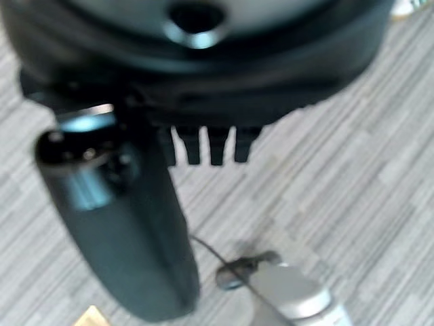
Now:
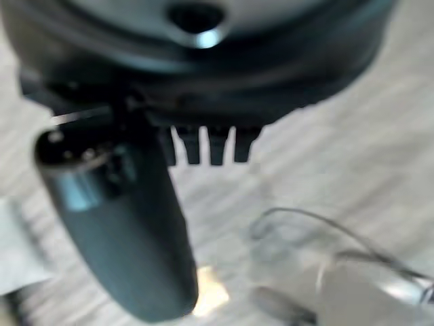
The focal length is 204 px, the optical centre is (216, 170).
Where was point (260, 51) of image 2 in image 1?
on the gripper
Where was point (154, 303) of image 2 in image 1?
on the gripper
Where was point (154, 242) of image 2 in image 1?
on the gripper
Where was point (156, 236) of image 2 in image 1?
on the gripper
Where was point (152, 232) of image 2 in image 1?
on the gripper
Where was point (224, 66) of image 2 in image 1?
on the gripper
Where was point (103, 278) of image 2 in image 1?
on the gripper
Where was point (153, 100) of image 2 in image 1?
on the gripper
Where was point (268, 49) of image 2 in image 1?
on the gripper
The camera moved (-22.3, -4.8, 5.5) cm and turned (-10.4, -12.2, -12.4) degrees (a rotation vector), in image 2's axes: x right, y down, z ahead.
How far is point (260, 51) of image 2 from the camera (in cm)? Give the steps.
Match in image 1: it moves with the camera, so can't triangulate
Depth ≈ 4.9 cm
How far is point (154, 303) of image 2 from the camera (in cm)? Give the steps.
Match in image 1: it moves with the camera, so can't triangulate
Depth ≈ 7.9 cm
